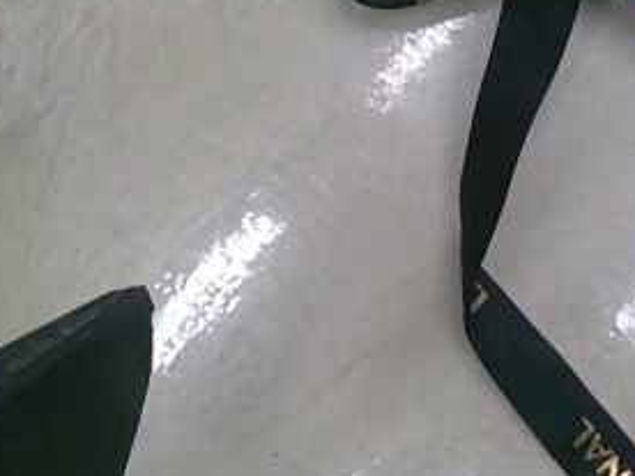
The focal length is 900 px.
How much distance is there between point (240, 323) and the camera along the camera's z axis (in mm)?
323

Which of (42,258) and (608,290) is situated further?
(42,258)

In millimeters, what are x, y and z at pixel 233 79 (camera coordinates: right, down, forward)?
(-29, -56, 319)

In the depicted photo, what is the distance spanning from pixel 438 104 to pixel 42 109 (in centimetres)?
13.8

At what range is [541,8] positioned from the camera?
0.27m

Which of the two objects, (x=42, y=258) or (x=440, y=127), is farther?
(x=42, y=258)

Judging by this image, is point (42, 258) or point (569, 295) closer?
point (569, 295)

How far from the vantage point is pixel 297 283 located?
0.32 m

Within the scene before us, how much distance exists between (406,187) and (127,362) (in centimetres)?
18.3

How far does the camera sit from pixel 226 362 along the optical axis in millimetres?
324

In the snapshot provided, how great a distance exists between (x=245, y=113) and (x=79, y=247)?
0.07 meters

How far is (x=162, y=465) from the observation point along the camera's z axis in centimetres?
32.9

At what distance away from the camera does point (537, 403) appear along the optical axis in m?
0.31

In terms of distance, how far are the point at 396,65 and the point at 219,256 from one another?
0.298ft

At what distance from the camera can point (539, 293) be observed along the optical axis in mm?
308

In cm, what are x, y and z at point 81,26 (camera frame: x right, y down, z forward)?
(-8.2, -7.5, 32.5)

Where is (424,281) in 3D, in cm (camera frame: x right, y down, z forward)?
(3.8, 1.5, 31.4)

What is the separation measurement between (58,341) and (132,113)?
0.21 metres

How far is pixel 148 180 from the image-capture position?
1.065 feet

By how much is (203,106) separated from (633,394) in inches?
7.13

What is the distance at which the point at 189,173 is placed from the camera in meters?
0.32
